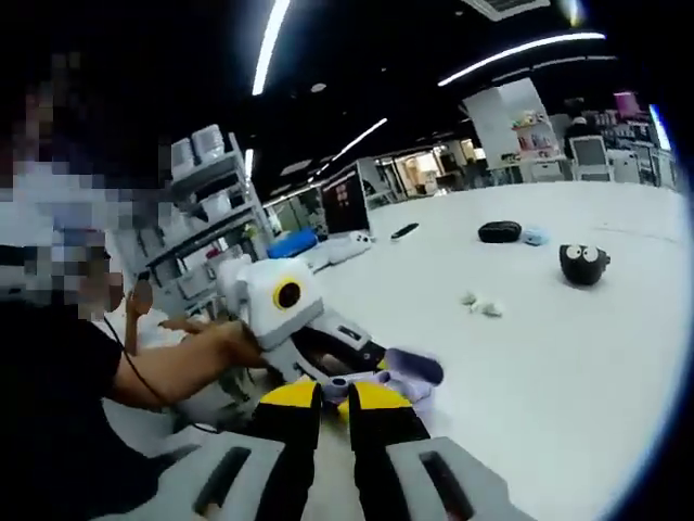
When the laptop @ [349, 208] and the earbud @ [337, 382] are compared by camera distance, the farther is the laptop.
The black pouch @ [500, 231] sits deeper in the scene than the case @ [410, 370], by 18.5 centimeters.
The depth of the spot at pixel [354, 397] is 9.6 centimeters.
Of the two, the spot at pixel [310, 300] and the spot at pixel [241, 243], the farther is the spot at pixel [241, 243].
